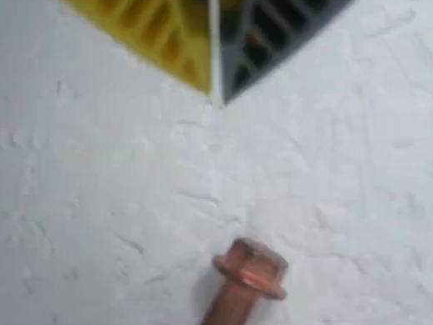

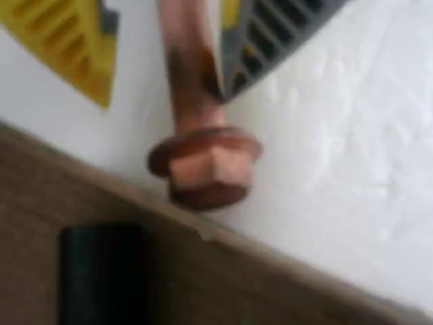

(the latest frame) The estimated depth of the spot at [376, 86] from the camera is 12.8 cm.
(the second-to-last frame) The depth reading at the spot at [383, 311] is 22.6 cm.
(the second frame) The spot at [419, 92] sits 13.0 cm from the camera.
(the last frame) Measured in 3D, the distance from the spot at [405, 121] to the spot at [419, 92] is 1.3 cm.
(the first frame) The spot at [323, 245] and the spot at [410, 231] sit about 5.1 cm from each other.
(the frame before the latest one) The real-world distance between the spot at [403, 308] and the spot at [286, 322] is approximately 6.9 cm.
